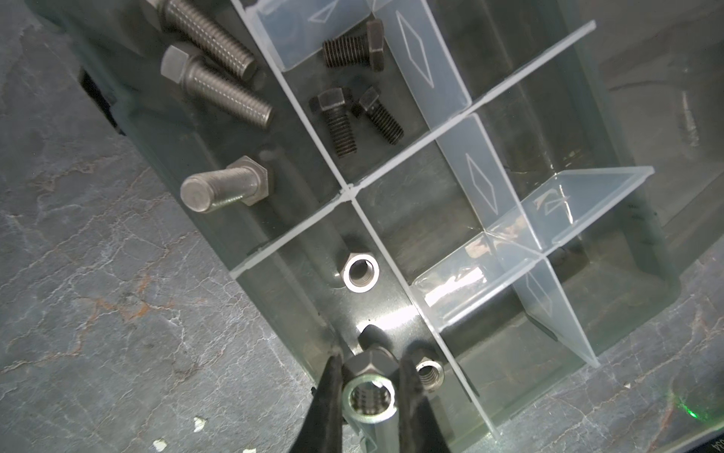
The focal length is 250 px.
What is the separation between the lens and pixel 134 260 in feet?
0.493

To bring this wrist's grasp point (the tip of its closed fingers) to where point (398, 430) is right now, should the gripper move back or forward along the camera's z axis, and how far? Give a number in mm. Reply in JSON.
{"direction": "back", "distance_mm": 34}

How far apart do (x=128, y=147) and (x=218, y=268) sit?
0.260 ft

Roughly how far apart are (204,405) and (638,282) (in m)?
0.287

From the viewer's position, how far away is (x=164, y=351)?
0.161 m

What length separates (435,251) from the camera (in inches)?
6.63

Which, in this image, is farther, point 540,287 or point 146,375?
point 146,375

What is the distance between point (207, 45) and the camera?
12.6 centimetres

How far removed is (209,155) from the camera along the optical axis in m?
0.144

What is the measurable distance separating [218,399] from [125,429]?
6.1cm

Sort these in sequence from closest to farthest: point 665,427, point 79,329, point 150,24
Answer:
point 150,24 < point 79,329 < point 665,427

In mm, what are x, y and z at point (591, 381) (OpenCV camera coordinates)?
(179, 119, 203)

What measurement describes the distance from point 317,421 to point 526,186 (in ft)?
0.559

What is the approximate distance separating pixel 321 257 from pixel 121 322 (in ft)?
0.418

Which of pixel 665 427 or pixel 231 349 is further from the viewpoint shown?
pixel 665 427

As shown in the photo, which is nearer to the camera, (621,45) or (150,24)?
(150,24)

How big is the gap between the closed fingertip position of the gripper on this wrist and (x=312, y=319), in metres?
0.078

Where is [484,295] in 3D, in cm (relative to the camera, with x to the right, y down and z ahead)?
(5.1, 2.9, 11.2)

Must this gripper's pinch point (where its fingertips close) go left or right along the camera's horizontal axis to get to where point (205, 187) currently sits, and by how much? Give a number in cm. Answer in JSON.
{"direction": "left", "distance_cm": 6.8}

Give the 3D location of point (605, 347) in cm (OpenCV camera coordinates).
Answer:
(13.0, 6.3, 13.9)

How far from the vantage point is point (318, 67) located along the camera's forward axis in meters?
0.144

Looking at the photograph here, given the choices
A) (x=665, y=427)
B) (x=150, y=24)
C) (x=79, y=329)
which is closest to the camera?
(x=150, y=24)

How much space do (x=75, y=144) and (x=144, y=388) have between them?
14.3cm

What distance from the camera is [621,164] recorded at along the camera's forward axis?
0.414 ft

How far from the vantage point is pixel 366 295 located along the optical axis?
169 millimetres

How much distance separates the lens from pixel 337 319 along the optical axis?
169 millimetres

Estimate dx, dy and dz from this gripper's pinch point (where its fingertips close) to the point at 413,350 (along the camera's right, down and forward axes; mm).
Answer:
(32, 33, 84)
